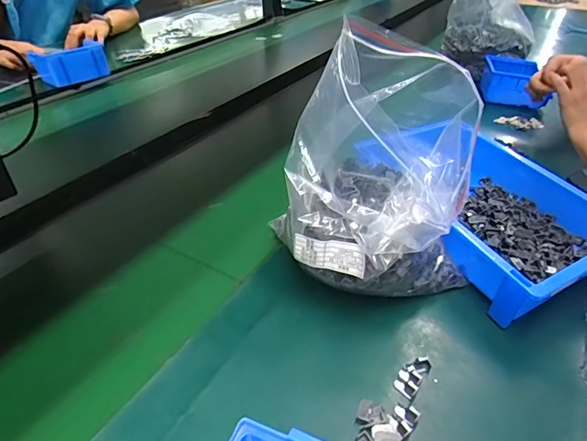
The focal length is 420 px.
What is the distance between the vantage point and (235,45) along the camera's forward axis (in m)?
1.31

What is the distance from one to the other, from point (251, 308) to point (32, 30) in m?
1.17

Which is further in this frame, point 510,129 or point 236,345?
point 510,129

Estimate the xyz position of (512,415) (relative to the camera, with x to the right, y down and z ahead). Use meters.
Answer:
(0.195, 0.173, 0.367)

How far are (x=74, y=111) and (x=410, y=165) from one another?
0.80 metres

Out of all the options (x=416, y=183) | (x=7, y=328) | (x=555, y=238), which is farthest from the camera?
(x=7, y=328)

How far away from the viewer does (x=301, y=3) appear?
1.68 metres

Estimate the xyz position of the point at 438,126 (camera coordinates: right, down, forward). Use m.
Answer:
(0.147, -0.095, 0.411)

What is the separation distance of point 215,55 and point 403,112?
3.338 ft

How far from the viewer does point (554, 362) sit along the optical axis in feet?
1.33

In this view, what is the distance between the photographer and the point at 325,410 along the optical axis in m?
0.37

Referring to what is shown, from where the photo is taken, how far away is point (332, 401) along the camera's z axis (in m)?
0.38

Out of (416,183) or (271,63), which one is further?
(271,63)

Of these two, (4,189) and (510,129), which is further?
(510,129)

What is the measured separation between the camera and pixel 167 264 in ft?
1.69

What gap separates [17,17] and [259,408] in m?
1.25

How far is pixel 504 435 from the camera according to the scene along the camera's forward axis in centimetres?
35.5

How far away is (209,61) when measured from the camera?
129.7cm

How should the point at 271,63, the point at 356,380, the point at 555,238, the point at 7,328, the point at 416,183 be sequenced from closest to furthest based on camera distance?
the point at 356,380, the point at 416,183, the point at 555,238, the point at 7,328, the point at 271,63

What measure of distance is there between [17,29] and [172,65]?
1.401 feet

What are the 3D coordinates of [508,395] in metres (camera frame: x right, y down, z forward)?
(0.199, 0.162, 0.381)

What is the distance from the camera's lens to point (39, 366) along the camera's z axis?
0.43m

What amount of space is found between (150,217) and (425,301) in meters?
0.44
